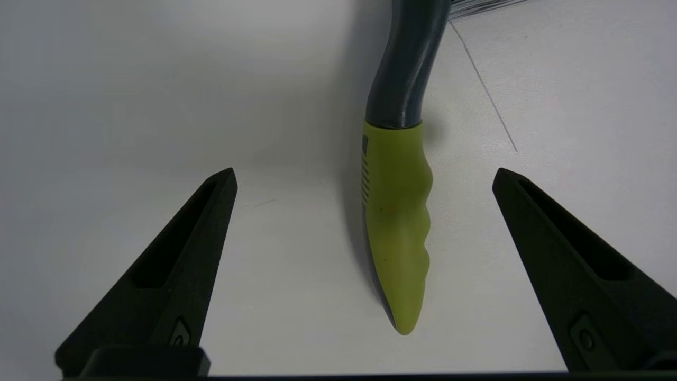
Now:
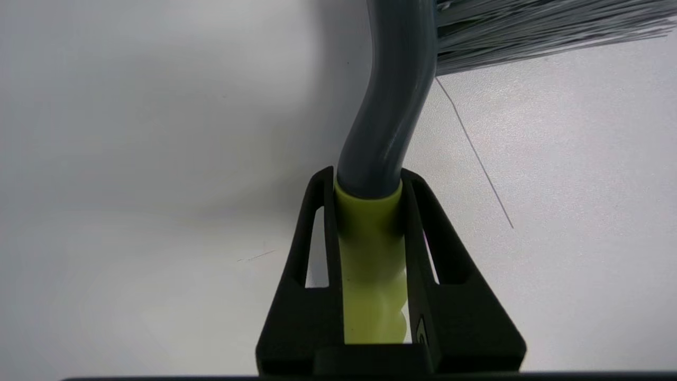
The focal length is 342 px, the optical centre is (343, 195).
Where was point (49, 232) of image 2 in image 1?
[80, 167]
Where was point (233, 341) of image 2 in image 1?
[234, 285]
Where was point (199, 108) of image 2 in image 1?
[222, 61]
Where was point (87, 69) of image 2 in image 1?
[129, 19]
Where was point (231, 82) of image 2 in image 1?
[252, 39]
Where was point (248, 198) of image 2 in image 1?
[259, 147]
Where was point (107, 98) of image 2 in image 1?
[144, 46]
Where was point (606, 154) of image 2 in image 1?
[578, 128]
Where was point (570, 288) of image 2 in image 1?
hidden
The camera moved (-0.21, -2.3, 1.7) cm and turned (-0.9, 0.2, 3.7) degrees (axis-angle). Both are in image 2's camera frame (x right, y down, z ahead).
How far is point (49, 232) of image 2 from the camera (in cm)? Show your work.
Match in image 1: (80, 167)
Lens distortion: small
With the camera's turn undone = (80, 167) rotated by (0.9, -0.2, -3.7) degrees = (76, 179)
Disparity in y = 179 − 232 = -53 px
Pixels from centre = 179 − 195 = -16 px
Depth = (focal length × move down − pixels from centre × move ahead) ÷ disparity = (342 × (-2.3) − (-16) × 1.7) ÷ (-53) = (-786.6 − (-27.2)) ÷ (-53) = -759.4 ÷ (-53) = 14.3 cm
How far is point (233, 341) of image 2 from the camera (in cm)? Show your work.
Match in image 1: (234, 285)
Lens distortion: small
With the camera's turn undone = (234, 285) rotated by (0.9, -0.2, -3.7) degrees = (239, 286)
Disparity in y = 286 − 341 = -55 px
Pixels from centre = 286 − 195 = 91 px
Depth = (focal length × move down − pixels from centre × move ahead) ÷ disparity = (342 × (-2.3) − 91 × 1.7) ÷ (-55) = (-786.6 − 154.7) ÷ (-55) = -941.3 ÷ (-55) = 17.1 cm
